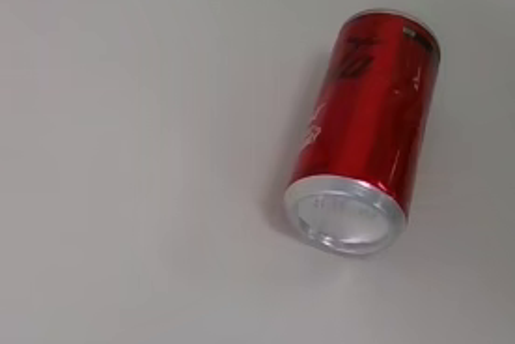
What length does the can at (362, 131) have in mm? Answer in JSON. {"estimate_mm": 113}
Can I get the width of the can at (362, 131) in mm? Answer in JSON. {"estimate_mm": 47}
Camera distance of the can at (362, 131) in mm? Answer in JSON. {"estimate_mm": 298}
